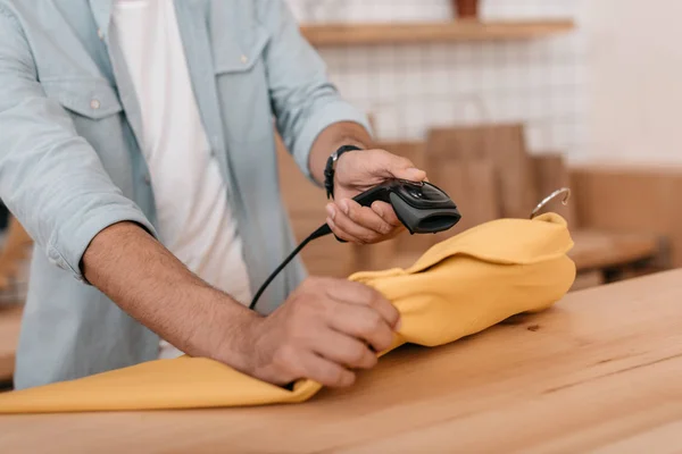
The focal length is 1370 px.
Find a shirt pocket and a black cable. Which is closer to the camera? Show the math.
Shirt pocket: at (243, 84), depth ~ 150.9 cm
Black cable: at (288, 260), depth ~ 128.5 cm
Comparison: 128.5 < 150.9
Answer: black cable
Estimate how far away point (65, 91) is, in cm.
135.7
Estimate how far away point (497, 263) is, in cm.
111.3
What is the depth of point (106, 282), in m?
1.153
